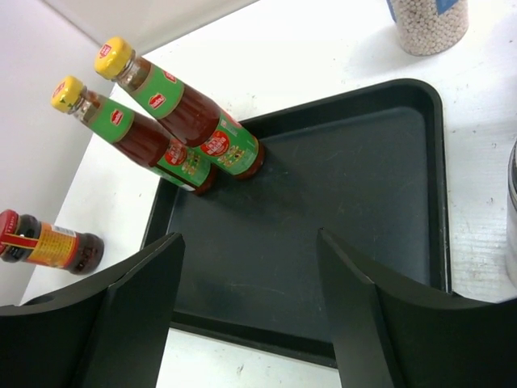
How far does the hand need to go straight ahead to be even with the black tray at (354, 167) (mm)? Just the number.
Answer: 131
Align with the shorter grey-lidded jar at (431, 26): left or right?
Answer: right
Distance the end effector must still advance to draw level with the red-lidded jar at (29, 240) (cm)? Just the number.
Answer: 14.4
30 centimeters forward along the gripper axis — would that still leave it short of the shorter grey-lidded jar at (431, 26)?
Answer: no
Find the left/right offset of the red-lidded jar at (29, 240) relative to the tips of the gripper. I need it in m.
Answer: 0.299 to the left
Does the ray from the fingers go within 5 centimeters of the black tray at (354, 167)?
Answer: no
